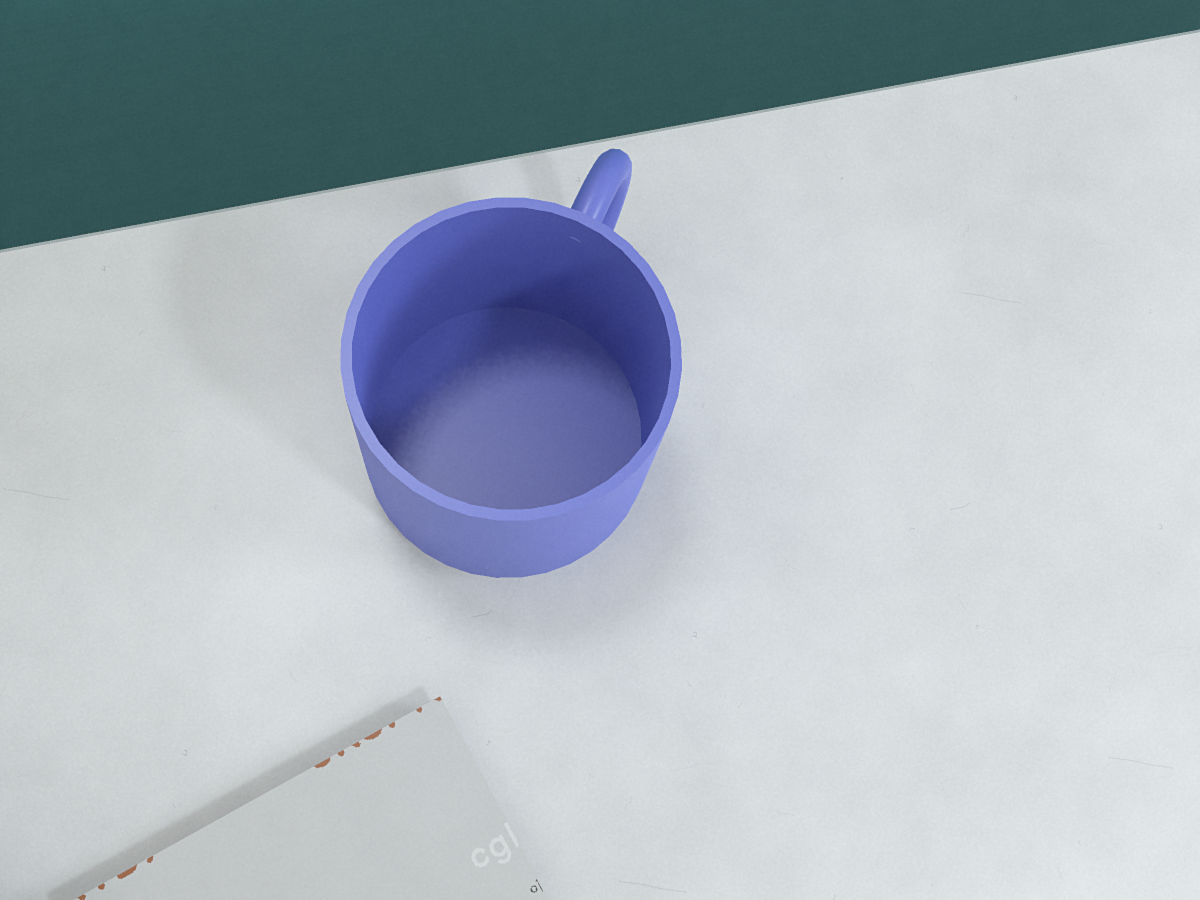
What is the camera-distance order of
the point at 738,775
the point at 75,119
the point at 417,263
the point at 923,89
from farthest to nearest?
the point at 75,119 → the point at 923,89 → the point at 738,775 → the point at 417,263

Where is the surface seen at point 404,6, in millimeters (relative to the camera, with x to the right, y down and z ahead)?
(-137, -310, 1048)

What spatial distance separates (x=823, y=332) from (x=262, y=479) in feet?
0.619

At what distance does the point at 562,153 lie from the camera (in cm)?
50.8

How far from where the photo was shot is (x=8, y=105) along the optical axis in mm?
1050

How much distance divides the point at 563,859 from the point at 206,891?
10.3 centimetres

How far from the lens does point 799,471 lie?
48.5 centimetres

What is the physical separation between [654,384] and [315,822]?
0.161m

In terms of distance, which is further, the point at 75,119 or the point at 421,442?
the point at 75,119

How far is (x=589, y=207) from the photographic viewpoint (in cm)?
42.5

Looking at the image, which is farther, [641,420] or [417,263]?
[641,420]

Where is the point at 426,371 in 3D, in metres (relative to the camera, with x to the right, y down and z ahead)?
(-0.056, -0.025, 0.480)

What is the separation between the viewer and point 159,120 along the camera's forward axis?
3.663 feet

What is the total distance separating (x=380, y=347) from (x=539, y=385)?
57mm

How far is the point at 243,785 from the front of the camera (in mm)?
446

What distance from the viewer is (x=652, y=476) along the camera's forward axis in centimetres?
48.1

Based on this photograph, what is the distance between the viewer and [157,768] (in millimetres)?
445
